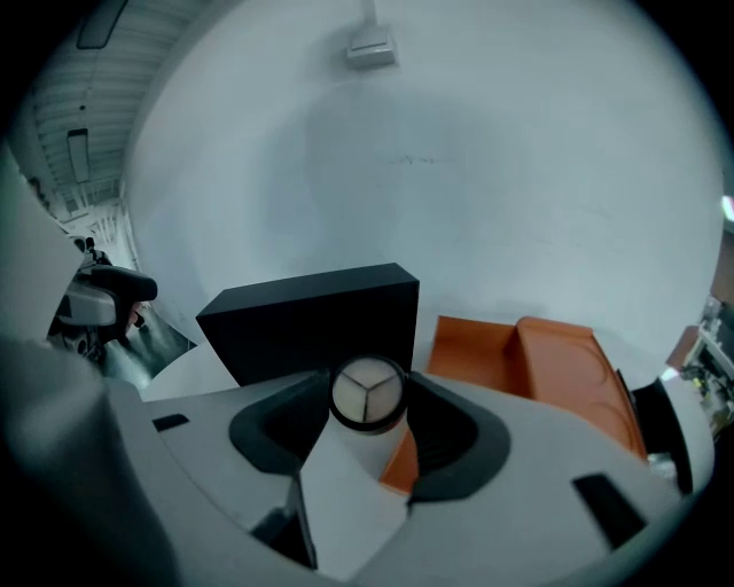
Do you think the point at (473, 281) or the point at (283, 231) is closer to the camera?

The point at (473, 281), by the look of it.

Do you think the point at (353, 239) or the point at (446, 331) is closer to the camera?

The point at (446, 331), by the look of it.

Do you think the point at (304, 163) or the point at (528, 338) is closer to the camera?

The point at (528, 338), by the look of it.

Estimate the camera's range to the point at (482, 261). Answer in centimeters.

Maybe 30.6 centimeters.

